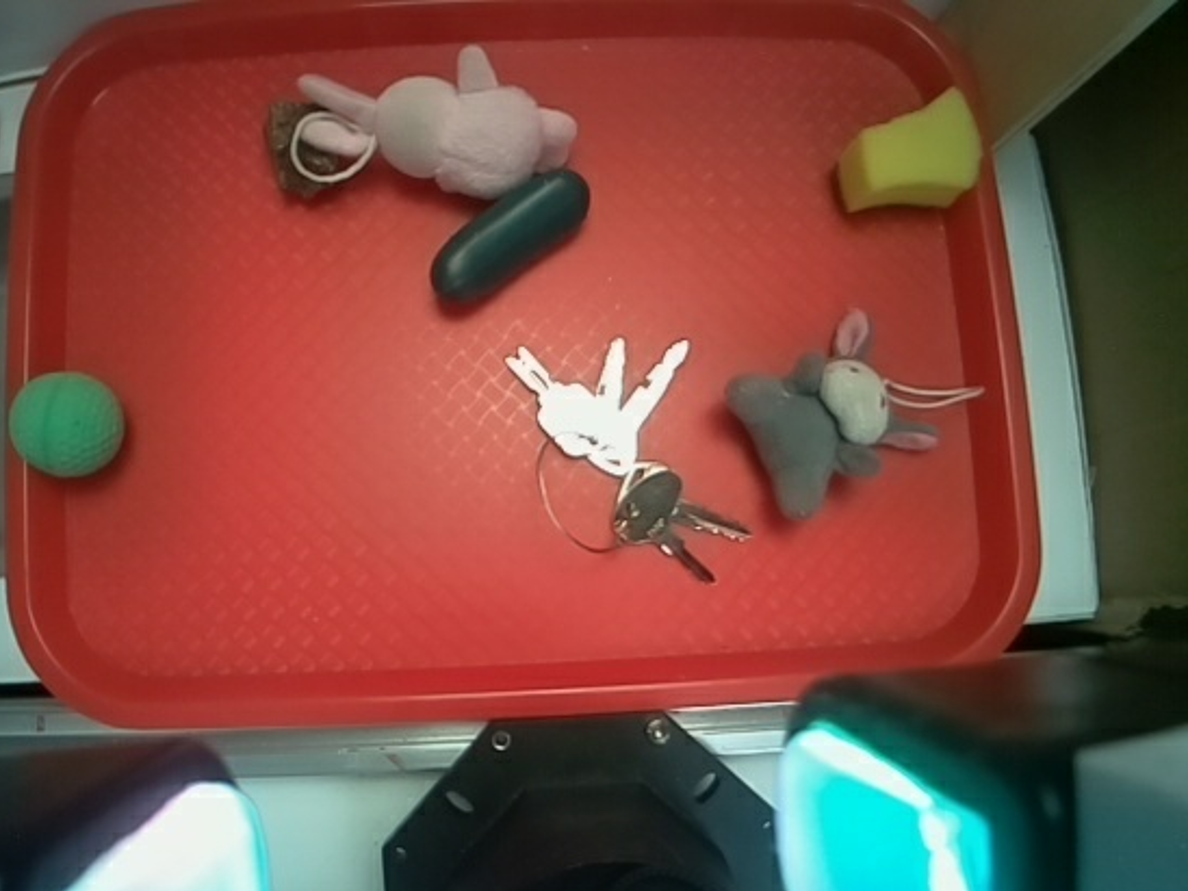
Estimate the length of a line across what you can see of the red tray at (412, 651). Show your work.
Actual span ≈ 40.8 cm
Opposite edges: (9, 370), (1012, 339)
Apparent span = sqrt((1012 - 9)^2 + (370 - 339)^2) = 1003 px
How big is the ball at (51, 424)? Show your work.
Actual span ≈ 3.9 cm
Opposite edges: (9, 424), (124, 424)
Apparent span = 124 - 9 = 115 px
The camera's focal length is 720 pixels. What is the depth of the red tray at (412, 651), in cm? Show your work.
Distance = focal length * actual span / apparent span = 720 * 40.8 / 1003 = 29.3 cm
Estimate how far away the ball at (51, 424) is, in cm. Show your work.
Distance = focal length * actual span / apparent span = 720 * 3.9 / 115 = 24.4 cm
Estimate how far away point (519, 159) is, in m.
0.268
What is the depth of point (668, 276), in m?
0.296
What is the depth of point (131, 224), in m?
0.293
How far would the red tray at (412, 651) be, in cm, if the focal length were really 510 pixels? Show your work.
Distance = focal length * actual span / apparent span = 510 * 40.8 / 1003 = 20.7 cm
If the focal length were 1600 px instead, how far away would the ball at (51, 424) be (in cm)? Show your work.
Distance = focal length * actual span / apparent span = 1600 * 3.9 / 115 = 54.3 cm
